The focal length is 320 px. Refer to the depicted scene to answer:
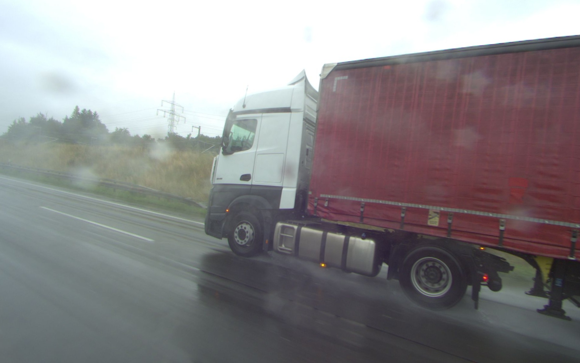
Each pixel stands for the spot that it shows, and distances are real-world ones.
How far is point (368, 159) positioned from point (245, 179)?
2846 millimetres

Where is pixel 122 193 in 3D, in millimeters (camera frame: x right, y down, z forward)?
(-10606, 740, 20347)

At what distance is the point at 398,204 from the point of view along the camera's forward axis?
5.22 m

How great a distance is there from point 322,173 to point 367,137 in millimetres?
1055

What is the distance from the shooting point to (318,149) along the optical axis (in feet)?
20.3

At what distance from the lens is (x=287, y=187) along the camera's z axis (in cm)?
646

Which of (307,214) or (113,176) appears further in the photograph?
(113,176)

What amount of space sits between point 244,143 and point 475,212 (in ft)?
14.7

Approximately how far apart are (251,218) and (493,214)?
4.41m

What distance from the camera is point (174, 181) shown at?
24543 millimetres

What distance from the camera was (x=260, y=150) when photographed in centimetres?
687

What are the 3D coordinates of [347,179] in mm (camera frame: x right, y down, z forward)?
(1045, -37, 5758)

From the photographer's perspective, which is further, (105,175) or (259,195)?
(105,175)

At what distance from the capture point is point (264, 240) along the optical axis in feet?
21.7

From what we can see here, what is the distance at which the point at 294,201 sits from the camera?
20.8 ft

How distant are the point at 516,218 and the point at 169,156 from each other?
31332mm

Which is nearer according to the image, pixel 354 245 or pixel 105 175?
pixel 354 245

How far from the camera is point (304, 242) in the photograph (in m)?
6.07

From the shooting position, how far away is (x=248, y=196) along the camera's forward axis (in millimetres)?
6946

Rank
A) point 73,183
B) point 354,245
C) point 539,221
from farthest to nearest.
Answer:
1. point 73,183
2. point 354,245
3. point 539,221

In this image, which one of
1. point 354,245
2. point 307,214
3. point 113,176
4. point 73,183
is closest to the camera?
point 354,245

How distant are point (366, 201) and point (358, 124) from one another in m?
1.34

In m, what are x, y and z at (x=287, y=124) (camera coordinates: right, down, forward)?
(-0.06, -1.12, 6.56)
